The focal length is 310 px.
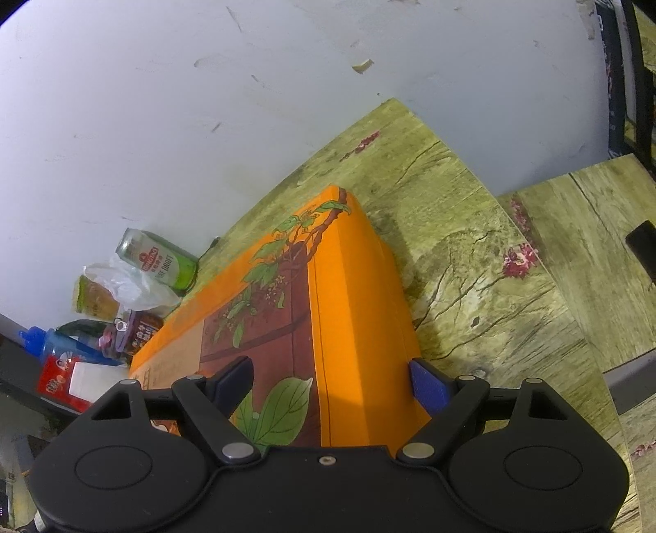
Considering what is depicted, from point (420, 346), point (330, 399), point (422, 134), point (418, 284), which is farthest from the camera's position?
point (422, 134)

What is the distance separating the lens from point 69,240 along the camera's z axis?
47.5 cm

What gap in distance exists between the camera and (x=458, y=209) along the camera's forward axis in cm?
23.5

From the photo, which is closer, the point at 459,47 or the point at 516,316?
the point at 516,316

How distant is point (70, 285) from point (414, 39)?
34.86 inches

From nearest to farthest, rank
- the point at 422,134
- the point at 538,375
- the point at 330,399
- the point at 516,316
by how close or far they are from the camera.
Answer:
the point at 330,399 < the point at 538,375 < the point at 516,316 < the point at 422,134

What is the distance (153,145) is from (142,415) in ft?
1.55

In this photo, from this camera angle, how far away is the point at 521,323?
0.17m

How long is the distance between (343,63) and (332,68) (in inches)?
0.71

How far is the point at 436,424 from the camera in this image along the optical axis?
0.215ft

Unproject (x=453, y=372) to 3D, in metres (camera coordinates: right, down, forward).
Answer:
(0.080, 0.056, 0.183)

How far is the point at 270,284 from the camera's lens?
0.19 metres

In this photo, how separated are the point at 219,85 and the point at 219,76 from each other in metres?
0.01

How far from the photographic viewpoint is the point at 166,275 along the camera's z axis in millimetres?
521

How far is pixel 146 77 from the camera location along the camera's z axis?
0.988 ft

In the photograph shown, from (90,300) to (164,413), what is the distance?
0.77m

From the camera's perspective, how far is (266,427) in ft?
0.45

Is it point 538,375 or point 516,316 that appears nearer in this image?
point 538,375

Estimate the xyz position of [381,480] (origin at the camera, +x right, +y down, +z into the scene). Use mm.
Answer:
(9, 36, 48)

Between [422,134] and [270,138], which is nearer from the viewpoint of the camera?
[422,134]

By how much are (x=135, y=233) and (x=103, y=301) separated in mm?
300

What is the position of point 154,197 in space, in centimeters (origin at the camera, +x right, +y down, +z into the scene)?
(-30.9, -15.8, 46.0)

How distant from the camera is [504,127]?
1.413 ft
